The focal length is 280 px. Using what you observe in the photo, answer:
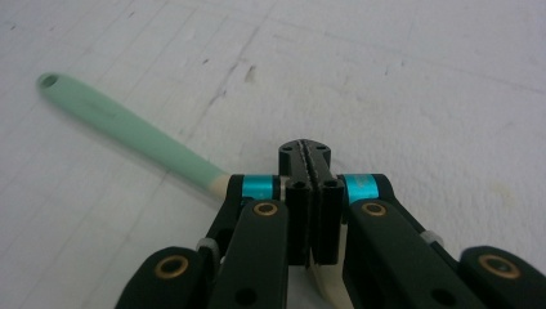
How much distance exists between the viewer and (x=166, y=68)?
5.50 inches

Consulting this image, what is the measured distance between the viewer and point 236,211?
7.6cm

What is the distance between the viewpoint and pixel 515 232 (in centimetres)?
10.1

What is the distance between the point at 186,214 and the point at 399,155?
89mm

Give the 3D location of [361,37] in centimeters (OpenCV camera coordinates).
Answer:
(4.5, -6.0, 14.4)

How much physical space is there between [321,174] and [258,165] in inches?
1.65

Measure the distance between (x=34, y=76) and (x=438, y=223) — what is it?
0.197 meters

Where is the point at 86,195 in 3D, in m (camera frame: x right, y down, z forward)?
(-0.075, 0.017, 0.113)

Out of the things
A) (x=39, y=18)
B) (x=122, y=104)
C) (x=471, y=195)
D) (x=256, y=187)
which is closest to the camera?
(x=256, y=187)

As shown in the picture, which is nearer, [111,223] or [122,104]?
[111,223]

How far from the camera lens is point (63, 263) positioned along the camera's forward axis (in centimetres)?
10.2

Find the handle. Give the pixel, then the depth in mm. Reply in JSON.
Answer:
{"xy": [122, 126], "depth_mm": 126}

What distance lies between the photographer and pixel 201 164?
0.381 ft

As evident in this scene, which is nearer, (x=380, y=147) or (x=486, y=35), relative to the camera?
(x=380, y=147)

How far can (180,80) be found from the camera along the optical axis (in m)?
0.136

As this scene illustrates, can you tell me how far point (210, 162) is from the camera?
0.383ft

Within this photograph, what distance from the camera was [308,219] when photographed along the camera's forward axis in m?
0.075

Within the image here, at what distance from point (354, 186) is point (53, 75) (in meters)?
0.155
